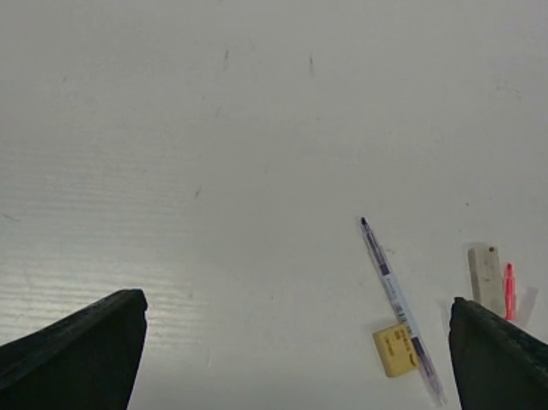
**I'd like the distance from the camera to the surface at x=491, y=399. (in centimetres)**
It's about 10.7 cm away.

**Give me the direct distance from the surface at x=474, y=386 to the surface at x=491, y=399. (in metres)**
I get 0.013 m.

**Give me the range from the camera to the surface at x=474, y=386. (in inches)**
The depth is 4.7 in.

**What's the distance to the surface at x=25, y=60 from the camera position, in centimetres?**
Its depth is about 38.4 cm.

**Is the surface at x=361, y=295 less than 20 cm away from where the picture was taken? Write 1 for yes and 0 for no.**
0

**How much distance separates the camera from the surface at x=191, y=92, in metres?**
Close to 0.403 m.

